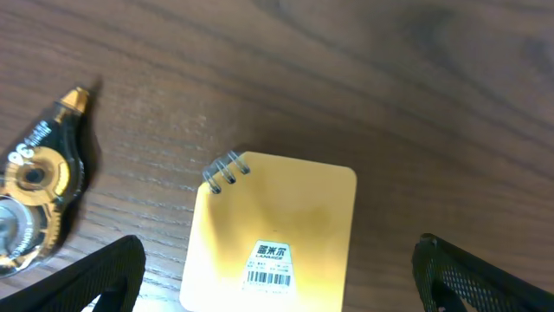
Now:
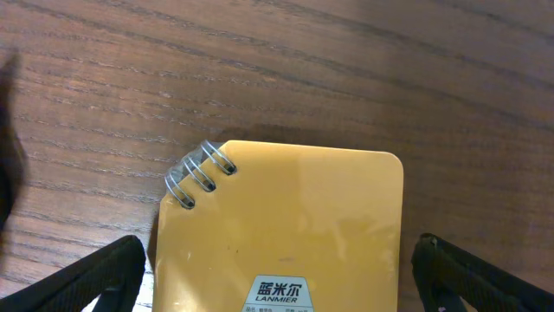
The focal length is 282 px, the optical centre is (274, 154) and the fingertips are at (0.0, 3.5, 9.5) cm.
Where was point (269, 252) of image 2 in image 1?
[267, 226]
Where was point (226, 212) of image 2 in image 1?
[241, 198]
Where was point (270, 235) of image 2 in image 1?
[268, 214]
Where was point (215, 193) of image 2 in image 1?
[235, 185]
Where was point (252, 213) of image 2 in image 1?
[258, 199]
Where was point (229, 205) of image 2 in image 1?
[244, 193]
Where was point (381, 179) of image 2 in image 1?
[341, 185]
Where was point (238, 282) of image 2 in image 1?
[244, 244]
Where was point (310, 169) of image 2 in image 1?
[297, 174]
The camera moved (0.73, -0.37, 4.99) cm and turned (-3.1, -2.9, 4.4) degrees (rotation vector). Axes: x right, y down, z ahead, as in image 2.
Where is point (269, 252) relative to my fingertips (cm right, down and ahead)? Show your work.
Same point in image 1: (267, 226)
Lens distortion: small
Without the rotation = (267, 226) rotated by (3.1, 2.9, -4.4) degrees = (286, 210)
Shift in y = 210 - 252 = -42 px
Pixels from centre = 210 - 154 = 56 px
Depth = (focal length * move down - pixels from centre * move ahead) / shift = (282 * (-0.37) - 56 * 4.99) / (-42) = (-104.34 - 279.44) / (-42) = -383.78 / (-42) = 9.1 cm
Right of the camera = (x - centre x) * depth / focal length = (269 - 274) * 9.1 / 282 = -0.2 cm
Down from the camera = (y - centre y) * depth / focal length = (252 - 154) * 9.1 / 282 = 3.2 cm
From the fingertips = (right, down, depth) - fingertips = (-0.2, 3.2, 9.1) - (0.0, 3.5, 9.5) = (-0.2, -0.3, -0.4) cm
Between the fingers? yes
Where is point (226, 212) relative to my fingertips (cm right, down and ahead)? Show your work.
Same point in image 1: (241, 198)
Lens distortion: small
Without the rotation = (241, 198) rotated by (3.1, 2.9, -4.4) degrees = (258, 184)
Shift in x = 258 - 226 = 32 px
Pixels from centre = 258 - 274 = -16 px
Depth = (focal length * move right - pixels from centre * move ahead) / shift = (282 * 0.73 - (-16) * 4.99) / 32 = (205.86 - (-79.84)) / 32 = 285.7 / 32 = 8.9 cm
Right of the camera = (x - centre x) * depth / focal length = (226 - 274) * 8.9 / 282 = -1.5 cm
Down from the camera = (y - centre y) * depth / focal length = (212 - 154) * 8.9 / 282 = 1.8 cm
From the fingertips = (right, down, depth) - fingertips = (-1.5, 1.8, 8.9) - (0.0, 3.5, 9.5) = (-1.5, -1.7, -0.6) cm
Between the fingers? maybe
